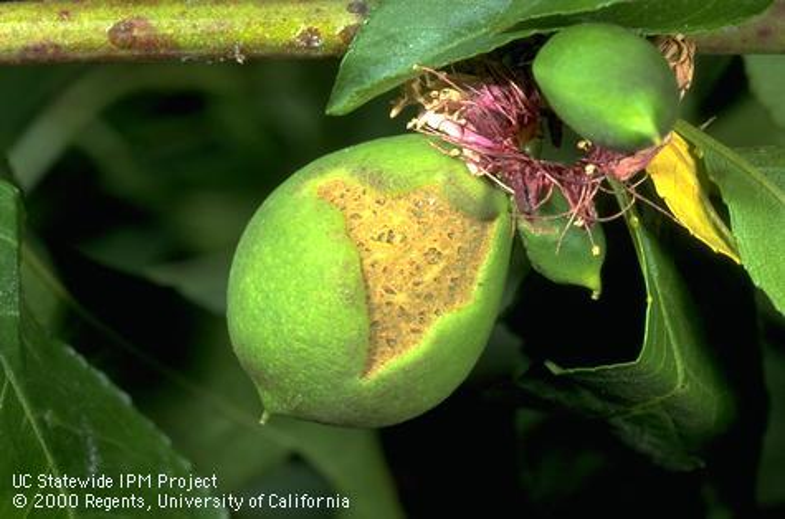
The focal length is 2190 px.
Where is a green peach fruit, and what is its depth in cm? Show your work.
Position in the image: (367, 285)
Opposite edges: (265, 410), (466, 169)
Size in the image = sqrt((466 - 265)^2 + (410 - 169)^2) = 314 px
Real size: about 2.8 cm
Distance from the camera = focal length * real size / size in the image = 2190 * 2.8 / 314 = 19.5 cm
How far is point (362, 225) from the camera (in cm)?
19.4
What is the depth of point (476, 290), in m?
0.195
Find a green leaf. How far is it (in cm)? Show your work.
Position in the image: (656, 379)
Opposite edges: (620, 194), (656, 461)
Size in the image = sqrt((656 - 620)^2 + (461 - 194)^2) = 269 px
Real size: about 2.7 cm
Distance from the camera = focal length * real size / size in the image = 2190 * 2.7 / 269 = 22.0 cm
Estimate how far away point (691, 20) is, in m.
0.188
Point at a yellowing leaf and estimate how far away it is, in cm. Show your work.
Position in the image: (689, 197)
Opposite edges: (661, 149), (736, 261)
Size in the image = sqrt((736 - 661)^2 + (261 - 149)^2) = 135 px
Real size: about 1.2 cm
Distance from the camera = focal length * real size / size in the image = 2190 * 1.2 / 135 = 19.5 cm
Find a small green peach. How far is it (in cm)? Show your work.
Position in the image: (608, 86)
Opposite edges: (544, 45), (671, 126)
Size in the image = sqrt((671 - 544)^2 + (126 - 45)^2) = 151 px
Real size: about 1.2 cm
Distance from the camera = focal length * real size / size in the image = 2190 * 1.2 / 151 = 17.4 cm
